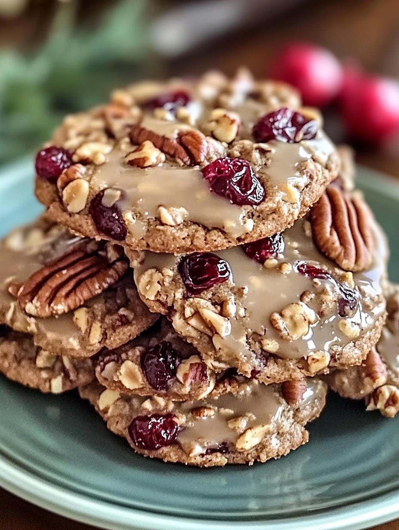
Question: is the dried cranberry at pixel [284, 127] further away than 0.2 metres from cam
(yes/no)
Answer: Yes

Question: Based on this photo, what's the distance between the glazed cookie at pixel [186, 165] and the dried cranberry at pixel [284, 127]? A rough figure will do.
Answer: Approximately 0.03 metres.

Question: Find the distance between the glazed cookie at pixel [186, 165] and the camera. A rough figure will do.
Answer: 0.23 metres.

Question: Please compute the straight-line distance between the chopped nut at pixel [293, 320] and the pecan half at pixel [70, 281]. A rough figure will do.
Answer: Somewhere around 0.06 metres.

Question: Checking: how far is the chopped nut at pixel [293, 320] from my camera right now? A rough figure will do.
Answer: 0.22 metres or so.

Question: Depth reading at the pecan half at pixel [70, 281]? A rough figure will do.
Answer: Depth: 0.24 metres.

